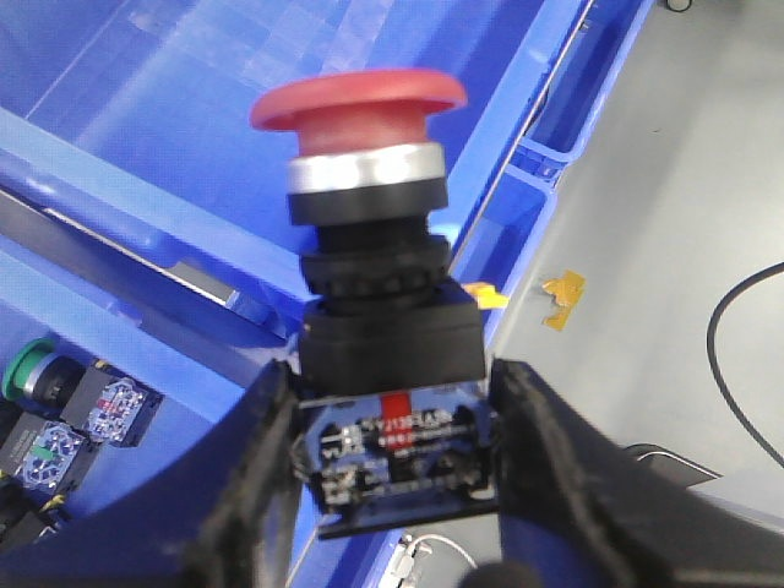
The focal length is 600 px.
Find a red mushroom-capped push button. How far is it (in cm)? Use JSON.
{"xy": [374, 109], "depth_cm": 9.7}
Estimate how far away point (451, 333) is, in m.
0.10
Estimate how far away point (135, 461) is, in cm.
35.6
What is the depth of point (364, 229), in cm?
10.3
